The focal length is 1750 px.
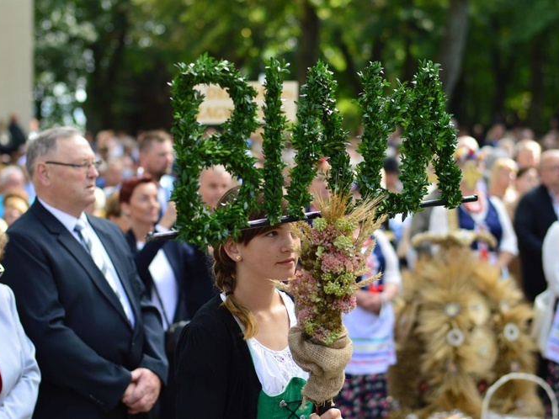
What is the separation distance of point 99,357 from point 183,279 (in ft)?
9.65

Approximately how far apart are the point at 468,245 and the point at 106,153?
1281cm

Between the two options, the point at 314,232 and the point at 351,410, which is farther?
the point at 351,410

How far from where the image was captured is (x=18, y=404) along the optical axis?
7.72 meters

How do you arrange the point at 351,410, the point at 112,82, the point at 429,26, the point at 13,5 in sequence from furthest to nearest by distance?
the point at 112,82 → the point at 429,26 → the point at 13,5 → the point at 351,410

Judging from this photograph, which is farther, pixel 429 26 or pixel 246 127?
pixel 429 26

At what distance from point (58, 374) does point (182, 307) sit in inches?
116

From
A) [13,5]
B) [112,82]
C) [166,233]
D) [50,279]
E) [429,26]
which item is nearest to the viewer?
[166,233]

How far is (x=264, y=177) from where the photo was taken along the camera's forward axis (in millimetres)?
5547

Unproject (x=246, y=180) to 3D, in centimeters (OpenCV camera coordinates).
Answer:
(-10, -9, 549)

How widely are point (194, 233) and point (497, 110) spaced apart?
174 feet

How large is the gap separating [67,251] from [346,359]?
3301 millimetres

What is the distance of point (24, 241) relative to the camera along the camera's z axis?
27.6ft

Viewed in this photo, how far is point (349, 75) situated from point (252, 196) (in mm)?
49853

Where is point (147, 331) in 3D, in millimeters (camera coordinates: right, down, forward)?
(-694, 646, 9231)

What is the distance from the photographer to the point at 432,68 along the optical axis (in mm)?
5938

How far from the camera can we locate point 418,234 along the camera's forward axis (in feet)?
48.6

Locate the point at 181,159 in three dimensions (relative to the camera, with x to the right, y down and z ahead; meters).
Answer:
(-0.29, -0.15, 5.18)

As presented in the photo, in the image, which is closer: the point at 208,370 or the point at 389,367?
the point at 208,370

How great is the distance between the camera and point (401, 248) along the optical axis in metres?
16.1

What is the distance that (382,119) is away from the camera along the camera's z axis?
578 centimetres

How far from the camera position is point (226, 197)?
6.08m

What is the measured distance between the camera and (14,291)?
8.37 meters
